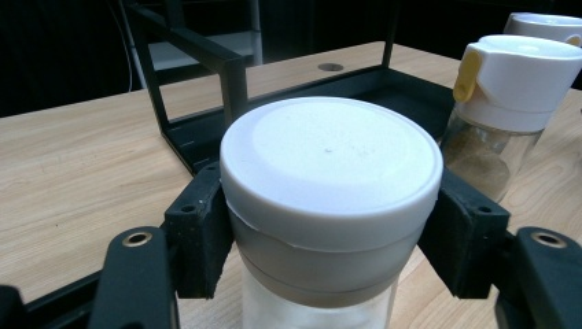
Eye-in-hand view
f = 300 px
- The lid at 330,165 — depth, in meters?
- 0.062 m
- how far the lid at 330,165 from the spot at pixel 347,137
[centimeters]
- 1.1 cm
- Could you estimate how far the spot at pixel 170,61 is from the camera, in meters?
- 1.726 m
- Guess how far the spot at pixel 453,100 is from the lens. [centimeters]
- 41.1 cm
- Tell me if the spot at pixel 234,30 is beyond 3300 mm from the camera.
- no
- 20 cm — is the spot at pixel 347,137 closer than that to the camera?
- yes
